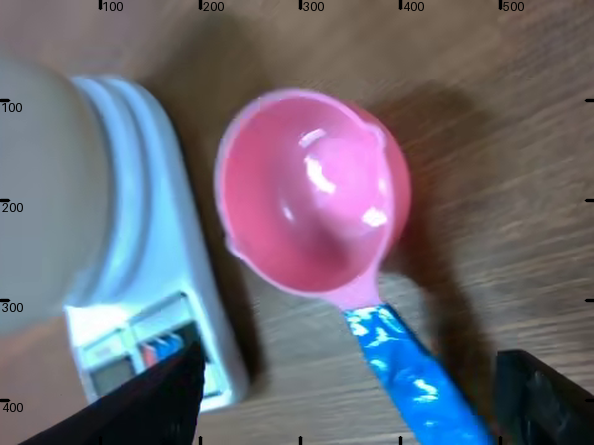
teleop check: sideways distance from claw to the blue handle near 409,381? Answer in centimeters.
1.8cm right
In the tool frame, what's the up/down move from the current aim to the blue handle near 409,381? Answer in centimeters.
3.4cm down
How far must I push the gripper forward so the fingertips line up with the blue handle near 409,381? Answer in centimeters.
2.9cm
